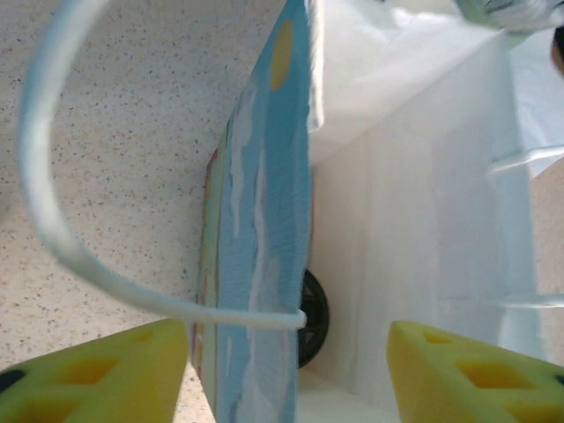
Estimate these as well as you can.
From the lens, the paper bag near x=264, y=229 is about 15.4 cm away.
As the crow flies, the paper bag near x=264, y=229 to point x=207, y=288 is 15.9 cm.
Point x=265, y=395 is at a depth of 12.4 cm.
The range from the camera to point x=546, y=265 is 54.0 cm.
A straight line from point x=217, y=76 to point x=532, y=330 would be 38.1 cm long.
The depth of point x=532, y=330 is 14.3 cm.
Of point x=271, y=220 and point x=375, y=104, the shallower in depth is point x=271, y=220.
